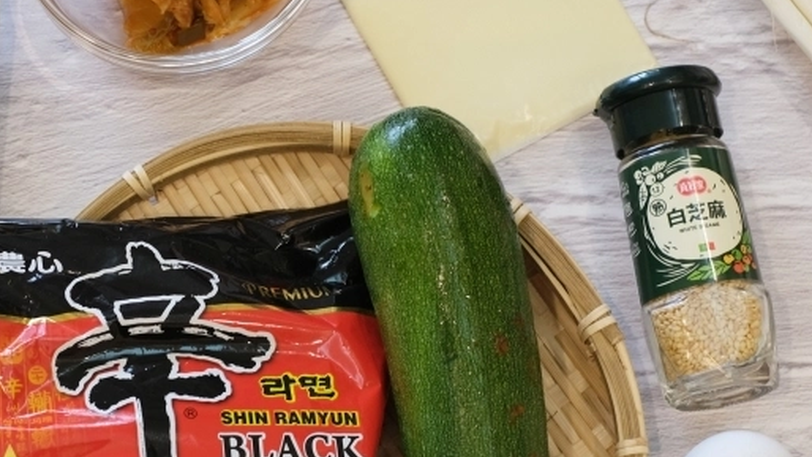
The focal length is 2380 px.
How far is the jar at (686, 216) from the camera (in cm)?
78.0
